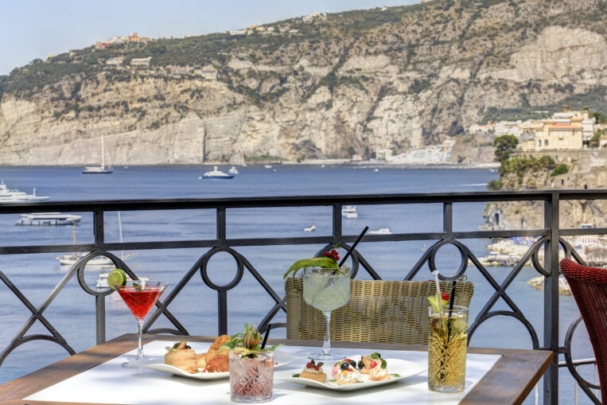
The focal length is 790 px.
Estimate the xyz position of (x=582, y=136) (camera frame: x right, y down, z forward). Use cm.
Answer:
(1320, -312, 3702)

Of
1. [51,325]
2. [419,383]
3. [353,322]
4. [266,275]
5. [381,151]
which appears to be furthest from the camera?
[381,151]

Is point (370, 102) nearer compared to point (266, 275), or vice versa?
point (266, 275)

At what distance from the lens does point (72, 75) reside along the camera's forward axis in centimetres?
4468

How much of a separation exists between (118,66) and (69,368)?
145ft

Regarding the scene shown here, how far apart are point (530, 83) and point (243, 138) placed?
51.3 feet

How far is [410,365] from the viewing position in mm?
1660

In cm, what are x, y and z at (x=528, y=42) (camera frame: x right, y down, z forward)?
(1211, -860, 4220)

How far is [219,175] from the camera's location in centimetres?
4515

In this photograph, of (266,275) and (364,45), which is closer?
(266,275)

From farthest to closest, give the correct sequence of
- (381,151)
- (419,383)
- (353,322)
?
1. (381,151)
2. (353,322)
3. (419,383)

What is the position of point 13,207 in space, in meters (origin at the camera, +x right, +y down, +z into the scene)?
(-0.99, 0.02, 2.71)

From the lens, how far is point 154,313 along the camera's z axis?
9.57 ft

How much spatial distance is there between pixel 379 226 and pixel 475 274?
45.0 feet

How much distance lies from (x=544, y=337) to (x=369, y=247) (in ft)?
111

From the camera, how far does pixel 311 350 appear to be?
1.86 meters

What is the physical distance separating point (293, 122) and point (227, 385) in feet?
135

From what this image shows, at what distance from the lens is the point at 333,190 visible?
38.3m

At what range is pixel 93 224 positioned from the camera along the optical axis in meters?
2.90

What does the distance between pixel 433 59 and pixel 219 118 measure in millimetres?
12198

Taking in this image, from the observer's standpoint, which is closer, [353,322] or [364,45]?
[353,322]

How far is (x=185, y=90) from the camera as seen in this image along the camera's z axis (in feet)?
143

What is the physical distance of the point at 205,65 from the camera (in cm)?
4342
